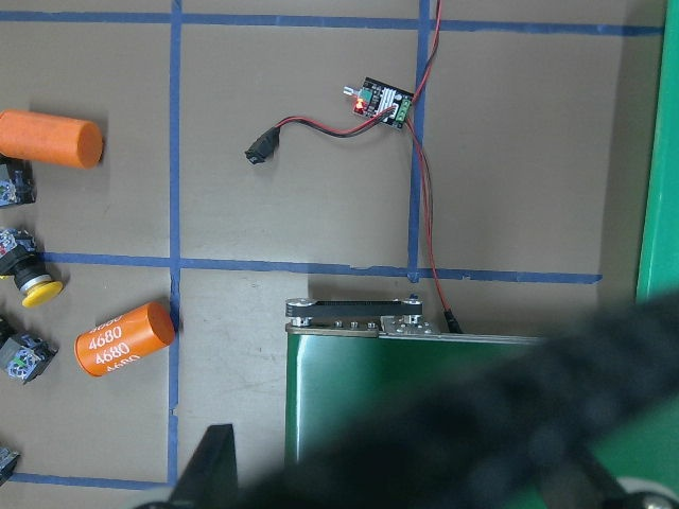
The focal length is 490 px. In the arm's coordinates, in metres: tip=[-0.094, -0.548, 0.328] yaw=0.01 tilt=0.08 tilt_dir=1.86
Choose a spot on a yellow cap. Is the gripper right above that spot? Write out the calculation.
Yellow cap: pixel (44, 292)
Going straight down, the gripper lands at: (380, 432)
Offset right in the image: about -0.311 m
Offset up in the image: about 0.018 m
Image right, in the arm's axes = (cos(yaw), sin(yaw)) = (cos(0.01), sin(0.01)) = (1.000, 0.010)
Image up, in the arm's axes = (-sin(yaw), cos(yaw)) = (-0.010, 1.000)
Move = offset right * image right + offset up * image up = -0.311 * (1.000, 0.010) + 0.018 * (-0.010, 1.000) = (-0.311, 0.015) m
Goal = tip + move = (-0.094, -0.548) + (-0.311, 0.015) = (-0.405, -0.533) m
Length of the move = sqrt((-0.311)^2 + 0.015^2) = 0.311 m
Lined up (within 0.02 m)? 0.311 >= 0.02, so no
